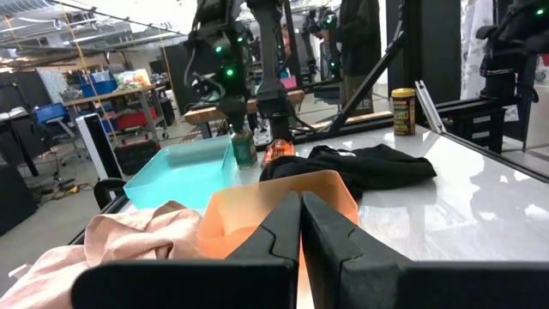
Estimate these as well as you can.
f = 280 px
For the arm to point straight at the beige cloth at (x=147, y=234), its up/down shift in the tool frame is 16.6 cm down.
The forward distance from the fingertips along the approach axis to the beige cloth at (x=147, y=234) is 21.1 cm.
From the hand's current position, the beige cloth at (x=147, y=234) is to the left.
